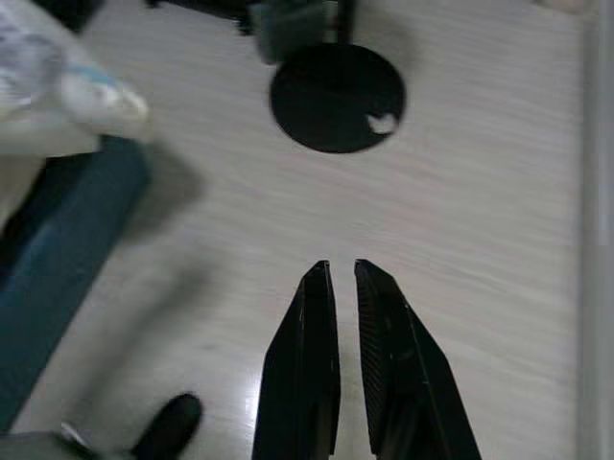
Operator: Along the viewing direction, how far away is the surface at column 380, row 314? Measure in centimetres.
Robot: Seen from the camera, the surface at column 380, row 314 lies at a depth of 8.1 centimetres.
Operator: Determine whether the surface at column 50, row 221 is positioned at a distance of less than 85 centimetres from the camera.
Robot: yep
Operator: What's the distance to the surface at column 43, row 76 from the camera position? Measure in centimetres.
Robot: The surface at column 43, row 76 has a depth from the camera of 38.7 centimetres.
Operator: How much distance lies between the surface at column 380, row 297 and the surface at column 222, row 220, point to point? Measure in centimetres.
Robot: distance from the surface at column 380, row 297 to the surface at column 222, row 220 is roughly 76.9 centimetres
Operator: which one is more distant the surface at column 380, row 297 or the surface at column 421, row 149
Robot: From the camera's viewpoint, the farther of the surface at column 380, row 297 and the surface at column 421, row 149 is the surface at column 421, row 149.
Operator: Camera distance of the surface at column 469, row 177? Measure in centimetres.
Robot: Seen from the camera, the surface at column 469, row 177 lies at a depth of 83.3 centimetres.
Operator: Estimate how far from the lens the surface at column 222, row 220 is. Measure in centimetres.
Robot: The surface at column 222, row 220 lies at roughly 83.0 centimetres from the camera.
